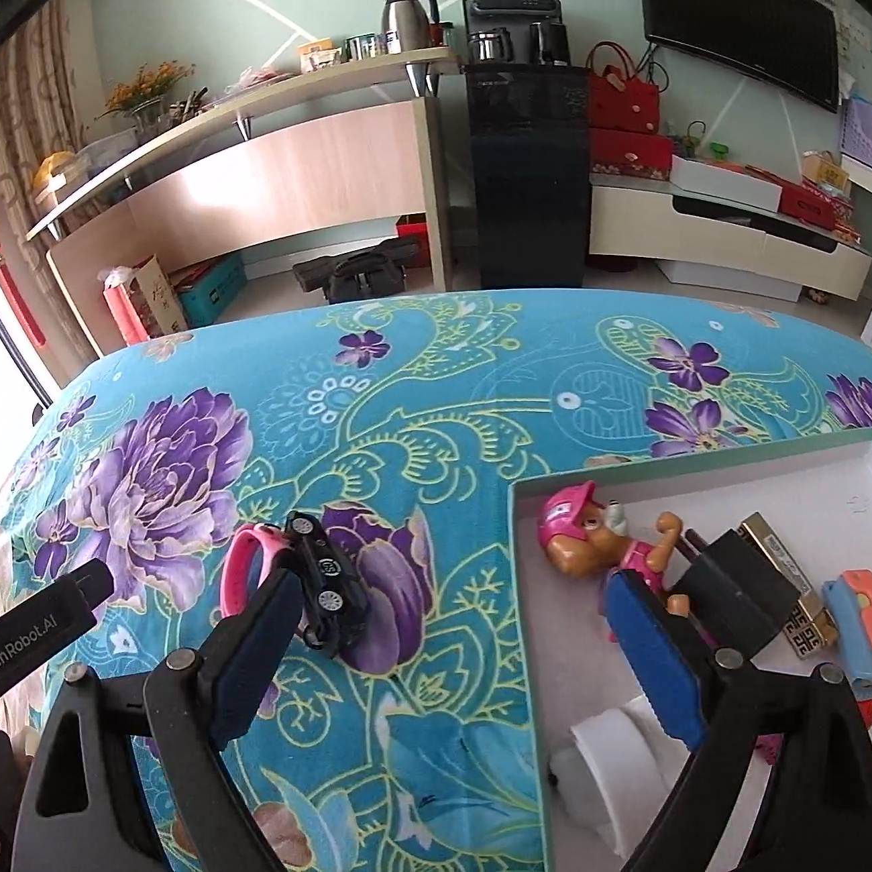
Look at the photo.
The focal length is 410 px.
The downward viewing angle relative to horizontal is 49°.
